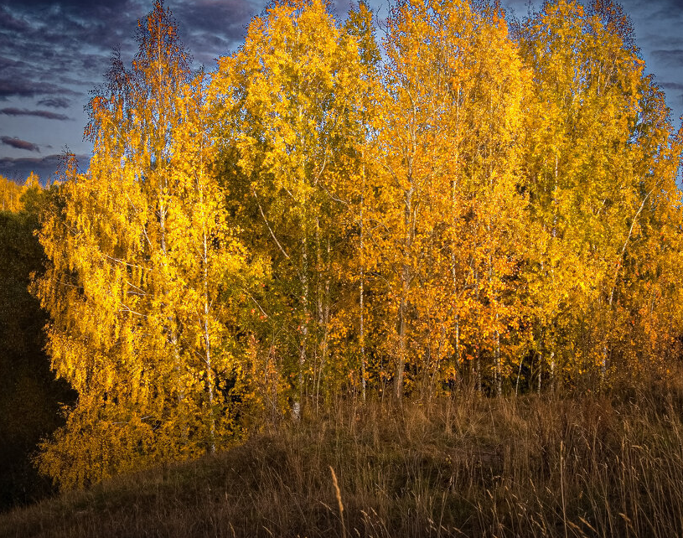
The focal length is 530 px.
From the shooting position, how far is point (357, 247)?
1284cm

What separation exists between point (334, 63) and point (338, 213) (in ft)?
13.7

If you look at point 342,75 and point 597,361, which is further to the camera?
point 342,75

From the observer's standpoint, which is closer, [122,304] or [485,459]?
[485,459]

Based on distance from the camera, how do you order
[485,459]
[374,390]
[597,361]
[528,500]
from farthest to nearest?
[374,390] > [597,361] > [485,459] > [528,500]

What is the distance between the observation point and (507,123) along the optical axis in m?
13.0

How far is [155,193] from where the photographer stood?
1399 cm

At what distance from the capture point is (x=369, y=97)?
44.4ft

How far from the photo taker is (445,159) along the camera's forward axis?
39.9 ft

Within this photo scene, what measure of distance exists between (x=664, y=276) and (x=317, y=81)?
39.5ft

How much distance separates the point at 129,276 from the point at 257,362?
544 centimetres

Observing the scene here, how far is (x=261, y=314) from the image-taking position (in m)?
13.9

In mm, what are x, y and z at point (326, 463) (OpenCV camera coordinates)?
(-179, 2405, 6604)

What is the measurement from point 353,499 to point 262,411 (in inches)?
191

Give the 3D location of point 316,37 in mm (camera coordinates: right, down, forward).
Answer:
(-657, -6173, 14155)

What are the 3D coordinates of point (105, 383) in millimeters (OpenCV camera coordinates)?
(-5761, 2796, 13411)

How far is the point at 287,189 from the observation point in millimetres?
13617

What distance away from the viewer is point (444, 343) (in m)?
11.8

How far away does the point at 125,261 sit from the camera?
14.0 meters

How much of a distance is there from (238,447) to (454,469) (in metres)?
4.90

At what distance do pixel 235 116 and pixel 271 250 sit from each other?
392 cm

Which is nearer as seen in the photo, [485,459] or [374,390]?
[485,459]

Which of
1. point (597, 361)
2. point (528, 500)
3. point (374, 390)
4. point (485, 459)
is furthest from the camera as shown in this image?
point (374, 390)
